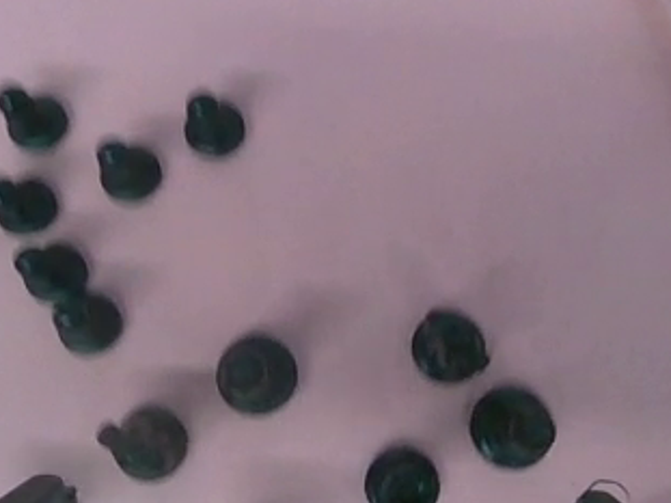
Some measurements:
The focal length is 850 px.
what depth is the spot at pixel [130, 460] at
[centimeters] 18.1 centimeters
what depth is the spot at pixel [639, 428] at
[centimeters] 20.6 centimeters
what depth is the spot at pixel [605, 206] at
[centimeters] 21.6 centimeters
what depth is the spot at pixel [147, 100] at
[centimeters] 22.2 centimeters
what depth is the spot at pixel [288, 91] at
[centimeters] 22.2 centimeters
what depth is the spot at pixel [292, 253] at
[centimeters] 21.5 centimeters
